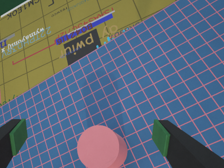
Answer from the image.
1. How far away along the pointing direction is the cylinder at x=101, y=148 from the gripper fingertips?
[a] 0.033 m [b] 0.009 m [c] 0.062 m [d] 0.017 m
a
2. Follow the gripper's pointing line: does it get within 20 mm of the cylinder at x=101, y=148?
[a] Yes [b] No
b
